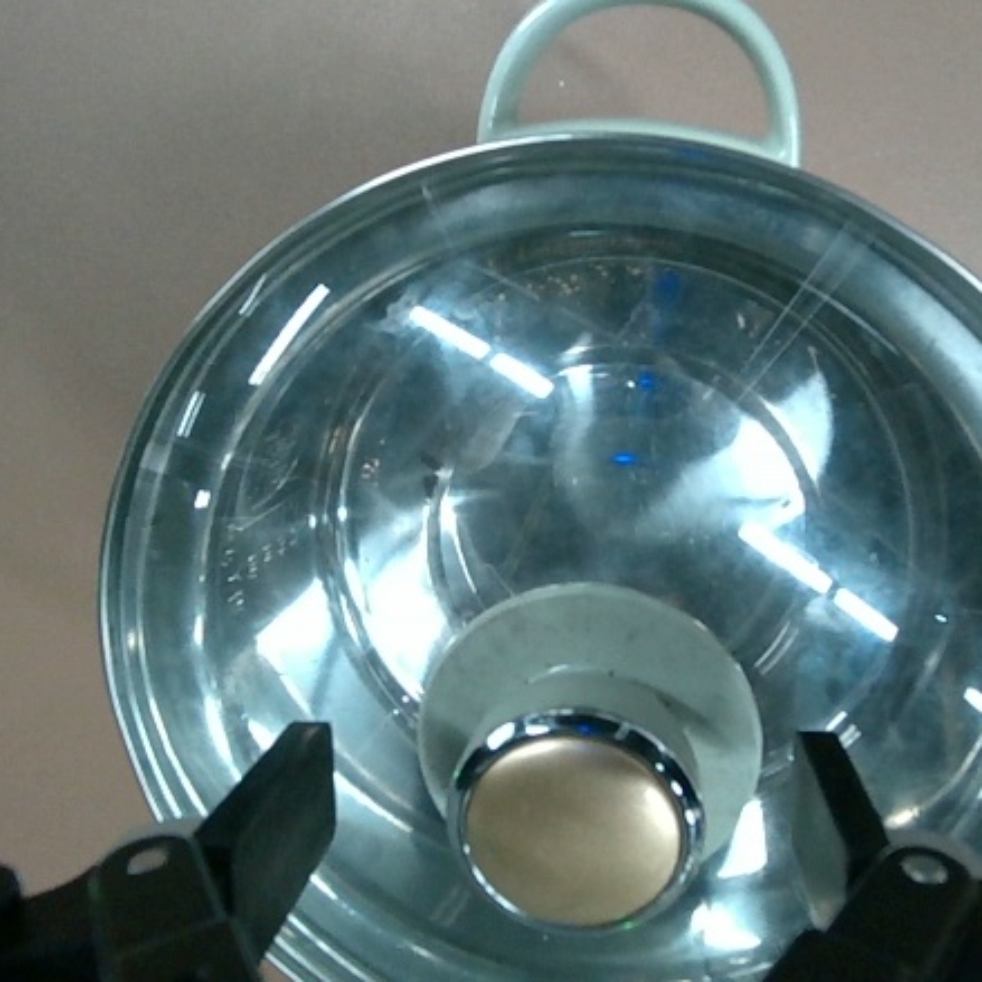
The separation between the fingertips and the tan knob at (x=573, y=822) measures 1.6 cm.
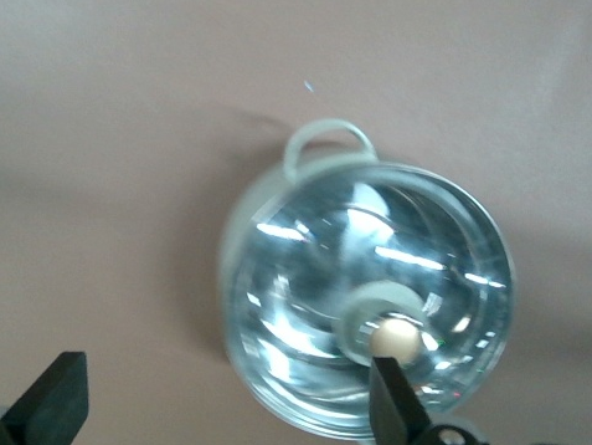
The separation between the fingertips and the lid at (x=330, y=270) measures 34.4 cm.
